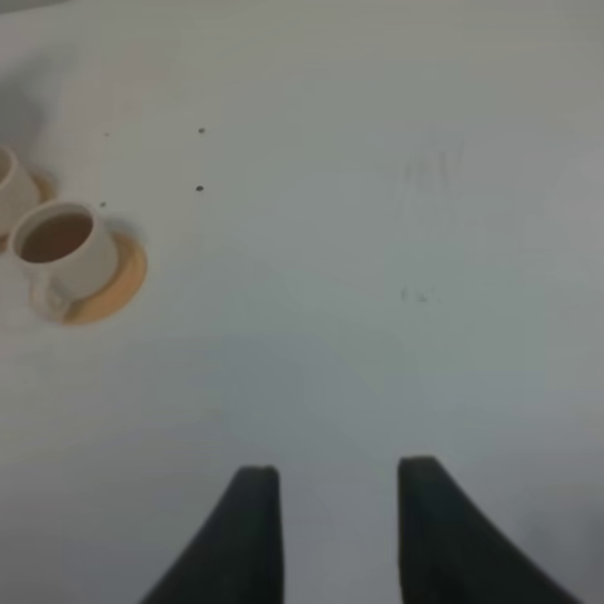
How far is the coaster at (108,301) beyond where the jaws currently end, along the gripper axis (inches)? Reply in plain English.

Moving straight along its axis, the tool tip reaches the level of the coaster at (108,301) after 13.6 in.

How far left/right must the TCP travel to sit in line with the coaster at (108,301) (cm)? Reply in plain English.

Laterally, the coaster at (108,301) lies away from the gripper tips by 12.4 cm to the left.

